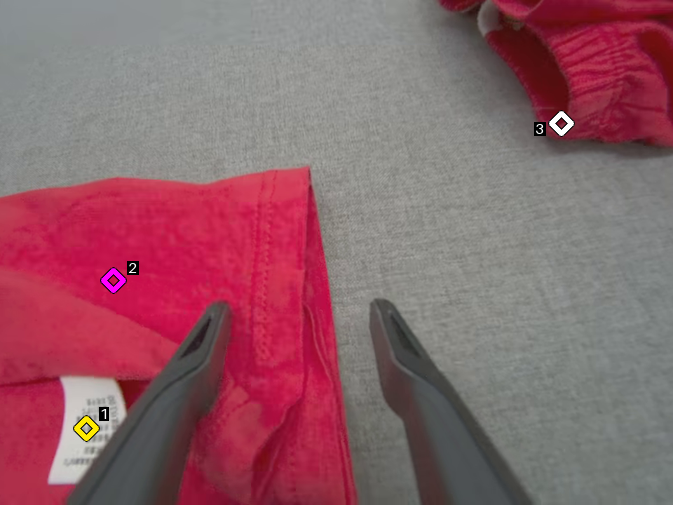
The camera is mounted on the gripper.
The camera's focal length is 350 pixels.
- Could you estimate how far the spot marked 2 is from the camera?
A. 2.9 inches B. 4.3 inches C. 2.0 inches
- B
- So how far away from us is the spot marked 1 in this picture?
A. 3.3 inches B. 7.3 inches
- A
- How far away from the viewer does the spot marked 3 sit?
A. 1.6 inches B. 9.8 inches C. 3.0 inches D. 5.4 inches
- D
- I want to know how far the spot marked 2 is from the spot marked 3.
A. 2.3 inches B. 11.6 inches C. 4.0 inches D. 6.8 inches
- D
